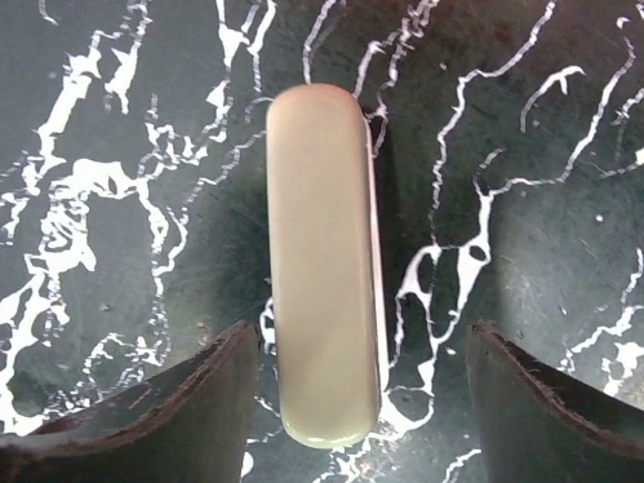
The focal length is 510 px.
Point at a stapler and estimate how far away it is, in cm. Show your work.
Location: (327, 261)
Edges: (312, 84), (338, 447)
Size in the image = √((338 - 312)² + (447 - 84)²) = 364 px
Real size ≈ 10.3 cm
Depth = focal length · real size / size in the image = 510 · 10.3 / 364 = 14.4 cm
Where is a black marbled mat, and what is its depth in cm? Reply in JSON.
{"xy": [598, 151], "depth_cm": 17.4}
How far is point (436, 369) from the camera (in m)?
0.190
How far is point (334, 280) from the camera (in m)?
0.139
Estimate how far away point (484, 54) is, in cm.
17.3
